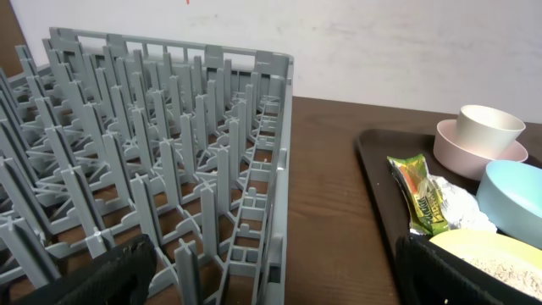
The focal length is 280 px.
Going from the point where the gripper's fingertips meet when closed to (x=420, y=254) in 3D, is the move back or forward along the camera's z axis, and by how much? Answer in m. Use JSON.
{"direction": "back", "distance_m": 0.017}

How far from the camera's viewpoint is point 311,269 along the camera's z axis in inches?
10.14

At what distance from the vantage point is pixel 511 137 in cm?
34.8

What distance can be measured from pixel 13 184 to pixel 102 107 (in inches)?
10.12

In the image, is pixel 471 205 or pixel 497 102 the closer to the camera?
pixel 471 205

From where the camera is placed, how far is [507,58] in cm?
53.5

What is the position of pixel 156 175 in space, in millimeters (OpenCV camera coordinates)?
(-138, 27, 323)

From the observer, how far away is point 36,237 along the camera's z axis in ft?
0.630

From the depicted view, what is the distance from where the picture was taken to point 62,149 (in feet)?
1.032

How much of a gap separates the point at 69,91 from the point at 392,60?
0.564 m

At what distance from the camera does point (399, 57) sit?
0.545 m

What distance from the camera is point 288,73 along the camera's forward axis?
42.4cm

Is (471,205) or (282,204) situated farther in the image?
(471,205)

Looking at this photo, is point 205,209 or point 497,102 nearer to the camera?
point 205,209

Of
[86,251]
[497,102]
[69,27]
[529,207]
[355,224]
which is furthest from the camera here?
[497,102]

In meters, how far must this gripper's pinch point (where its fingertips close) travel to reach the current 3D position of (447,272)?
0.052

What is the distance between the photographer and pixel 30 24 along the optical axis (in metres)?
0.547

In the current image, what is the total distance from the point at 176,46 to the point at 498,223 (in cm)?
55.2

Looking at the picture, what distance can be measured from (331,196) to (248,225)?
12.1cm

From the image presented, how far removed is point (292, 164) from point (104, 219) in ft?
0.770

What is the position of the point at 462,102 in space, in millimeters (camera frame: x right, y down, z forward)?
(411, -108, 590)

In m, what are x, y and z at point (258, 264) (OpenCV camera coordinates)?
(-0.013, 0.099, 0.242)

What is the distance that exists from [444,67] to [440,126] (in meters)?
0.199

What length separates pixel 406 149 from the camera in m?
0.447

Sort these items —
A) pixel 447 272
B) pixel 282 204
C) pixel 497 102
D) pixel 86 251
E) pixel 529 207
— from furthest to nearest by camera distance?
pixel 497 102
pixel 529 207
pixel 86 251
pixel 282 204
pixel 447 272

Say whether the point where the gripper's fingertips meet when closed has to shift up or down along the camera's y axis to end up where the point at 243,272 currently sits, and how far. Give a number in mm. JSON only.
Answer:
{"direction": "down", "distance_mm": 72}

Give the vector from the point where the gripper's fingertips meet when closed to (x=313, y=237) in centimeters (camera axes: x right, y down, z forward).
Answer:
(4.4, 5.5, 19.4)
